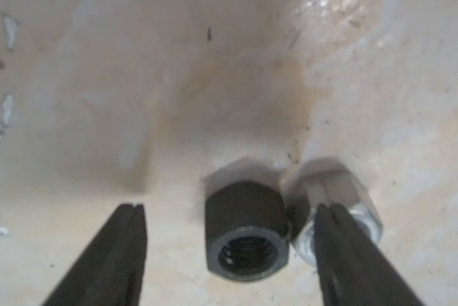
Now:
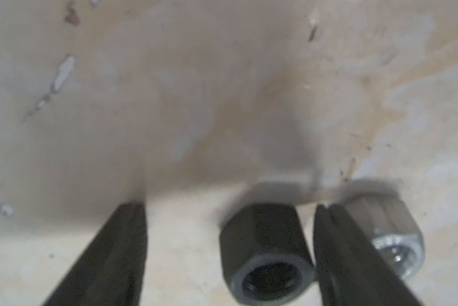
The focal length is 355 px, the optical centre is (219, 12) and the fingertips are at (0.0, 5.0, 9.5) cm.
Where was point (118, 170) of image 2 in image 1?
[81, 184]
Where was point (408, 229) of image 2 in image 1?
[352, 203]
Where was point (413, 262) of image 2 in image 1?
[372, 235]
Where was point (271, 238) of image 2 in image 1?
[235, 217]
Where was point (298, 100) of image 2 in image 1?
[219, 95]
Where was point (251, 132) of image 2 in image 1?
[186, 130]
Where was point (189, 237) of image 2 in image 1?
[165, 235]
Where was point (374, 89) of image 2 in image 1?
[290, 72]
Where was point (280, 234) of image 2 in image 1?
[243, 212]
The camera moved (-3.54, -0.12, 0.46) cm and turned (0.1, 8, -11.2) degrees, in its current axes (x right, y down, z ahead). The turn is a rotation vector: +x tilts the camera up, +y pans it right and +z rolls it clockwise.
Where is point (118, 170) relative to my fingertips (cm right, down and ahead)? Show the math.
Match in image 1: (81, 184)
Lens distortion: small
Corrected for the turn = (81, 184) rotated by (-0.1, -8, 11.2) degrees = (-14, 160)
Disparity in x = -14 - 118 = -132 px
Pixels from centre = -14 - 219 = -233 px
Depth = (focal length * move right - pixels from centre * move ahead) / disparity = (355 * (-3.54) - (-233) * 0.46) / (-132) = (-1256.7 - (-107.18)) / (-132) = -1149.52 / (-132) = 8.7 cm
Right of the camera ≈ -2.5 cm
Down from the camera ≈ 3.6 cm
Offset = (right, down, depth) - fingertips = (-2.5, 3.6, 8.7) - (0.0, 5.0, 9.5) = (-2.5, -1.4, -0.8) cm
Between the fingers? maybe
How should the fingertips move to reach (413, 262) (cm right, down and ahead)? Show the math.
Match in image 1: (372, 235)
Lens distortion: small
Corrected for the turn = (372, 235) rotated by (-0.1, -8, 11.2) degrees = (273, 247)
Disparity in x = 273 - 413 = -140 px
Pixels from centre = 273 - 219 = 54 px
Depth = (focal length * move right - pixels from centre * move ahead) / disparity = (355 * (-3.54) - 54 * 0.46) / (-140) = (-1256.7 - 24.84) / (-140) = -1281.54 / (-140) = 9.2 cm
Right of the camera ≈ 5.0 cm
Down from the camera ≈ 6.0 cm
Offset = (right, down, depth) - fingertips = (5.0, 6.0, 9.2) - (0.0, 5.0, 9.5) = (5.0, 1.0, -0.3) cm
Between the fingers? maybe
